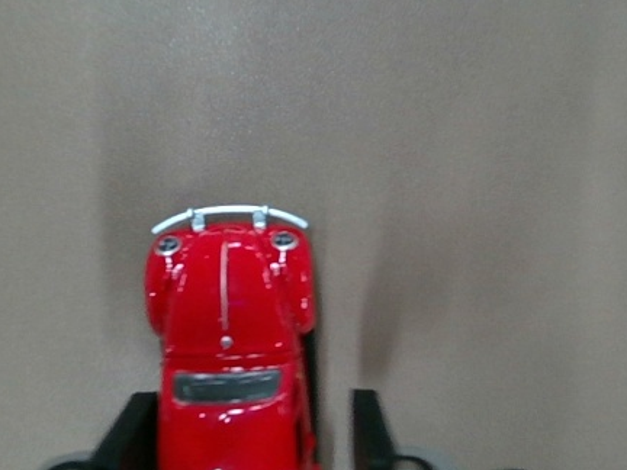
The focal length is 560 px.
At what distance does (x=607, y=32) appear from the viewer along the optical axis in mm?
163

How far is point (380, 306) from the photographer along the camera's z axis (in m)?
0.169

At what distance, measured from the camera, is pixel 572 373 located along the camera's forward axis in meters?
0.174

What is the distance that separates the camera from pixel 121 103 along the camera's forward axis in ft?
0.522

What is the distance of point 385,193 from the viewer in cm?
16.5

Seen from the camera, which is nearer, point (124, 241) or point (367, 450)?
point (367, 450)

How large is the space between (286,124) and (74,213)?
0.222ft

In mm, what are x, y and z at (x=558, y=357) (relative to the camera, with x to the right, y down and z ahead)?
(73, 37, 173)

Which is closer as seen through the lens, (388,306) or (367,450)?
(367,450)

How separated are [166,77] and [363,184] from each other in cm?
6.5

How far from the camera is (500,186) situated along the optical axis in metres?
0.167

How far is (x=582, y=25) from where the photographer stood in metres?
0.162

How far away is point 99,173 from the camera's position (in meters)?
0.161

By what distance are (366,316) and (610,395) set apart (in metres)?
0.078

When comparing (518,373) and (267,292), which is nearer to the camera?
(267,292)

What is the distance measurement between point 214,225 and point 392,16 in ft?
0.257

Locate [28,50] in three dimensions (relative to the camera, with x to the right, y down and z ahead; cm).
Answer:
(-8.3, -5.4, 15.6)

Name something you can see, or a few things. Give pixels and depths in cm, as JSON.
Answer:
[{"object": "toy", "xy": [232, 345], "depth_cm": 13.9}]
